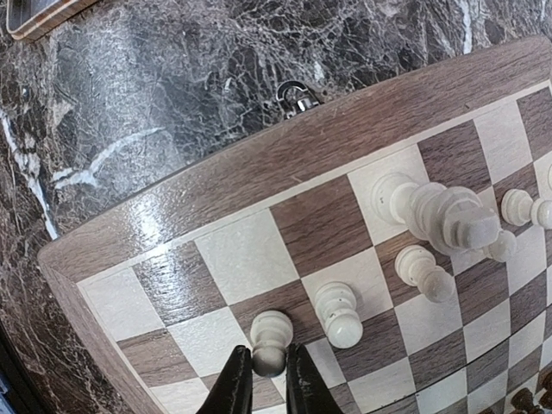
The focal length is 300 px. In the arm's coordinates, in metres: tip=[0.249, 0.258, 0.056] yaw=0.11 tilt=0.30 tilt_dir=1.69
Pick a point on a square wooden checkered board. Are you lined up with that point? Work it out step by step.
Square wooden checkered board: at (177, 305)
Where the gripper would land: (269, 328)
Offset right in the picture ≈ -0.037 m
Offset up in the picture ≈ 0.009 m
Picture right, in the arm's axes = (cos(yaw), sin(yaw)) = (cos(0.11), sin(0.11)) = (0.994, 0.110)
Picture up, in the arm's axes = (-sin(yaw), cos(yaw)) = (-0.110, 0.994)
Move = offset right · picture right + offset up · picture up = -0.037 · (0.994, 0.110) + 0.009 · (-0.110, 0.994) = (-0.038, 0.005) m
New position = tip + move = (0.249, 0.258) + (-0.038, 0.005) = (0.211, 0.263) m
Distance to move = √((-0.038)² + 0.005²) = 0.038 m
Lined up (within 0.02 m)? 0.038 ≥ 0.02, so no
